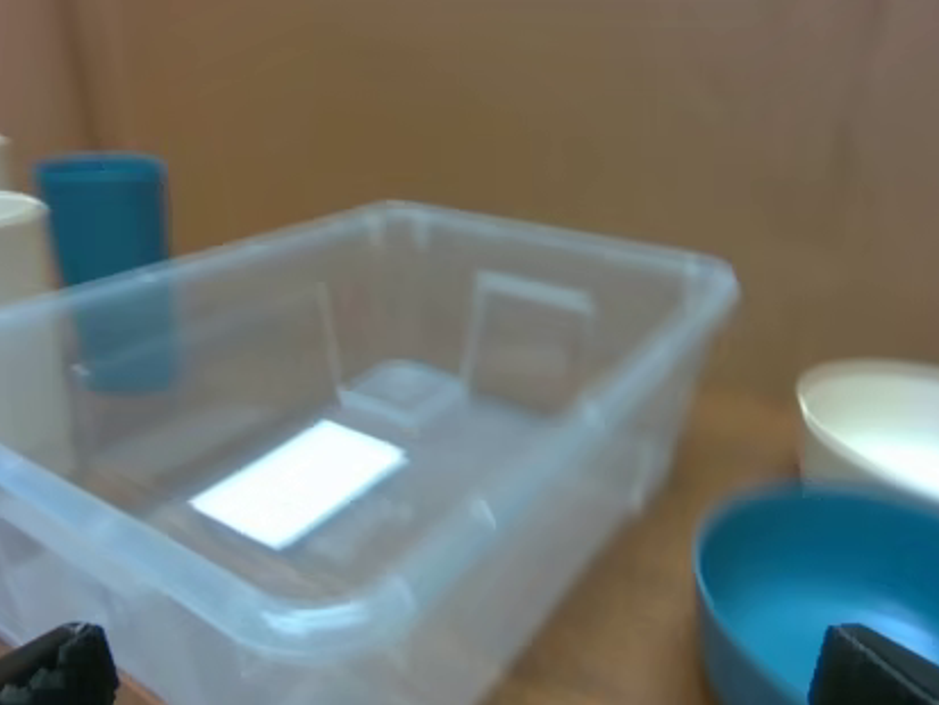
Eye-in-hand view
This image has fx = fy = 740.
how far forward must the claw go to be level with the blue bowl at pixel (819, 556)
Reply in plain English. The blue bowl at pixel (819, 556): 0.233 metres.
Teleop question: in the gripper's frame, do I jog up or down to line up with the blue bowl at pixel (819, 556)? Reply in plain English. In the tool frame, pointing straight at the blue bowl at pixel (819, 556) requires the gripper to move down.
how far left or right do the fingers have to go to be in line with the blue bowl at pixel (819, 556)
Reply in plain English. 0.183 metres to the right to line up with the blue bowl at pixel (819, 556).
